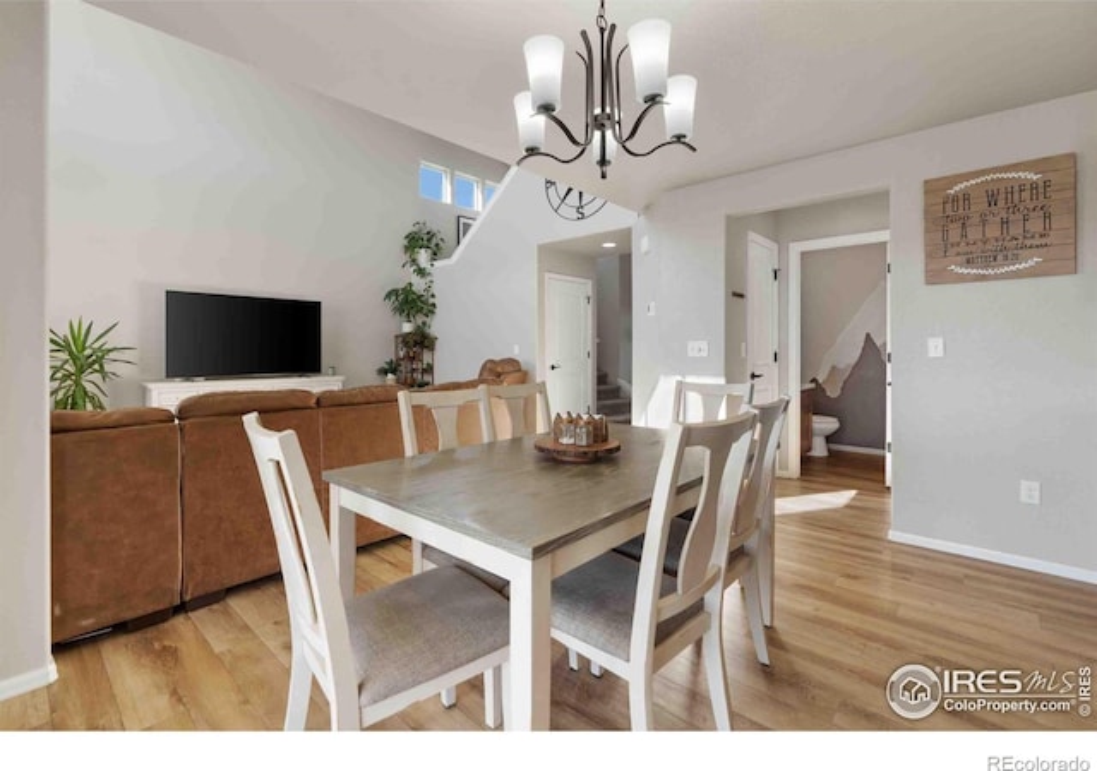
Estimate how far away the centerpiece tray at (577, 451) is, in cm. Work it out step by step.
Endpoints: (534, 445), (620, 450)
Actual size ≈ 28.2 cm
Size in the image = √((620 − 534)² + (450 − 445)²) = 86 px
Focal length ≈ 520 px
Depth = focal length × actual size / size in the image = 520 × 28.2 / 86 = 170.5 cm
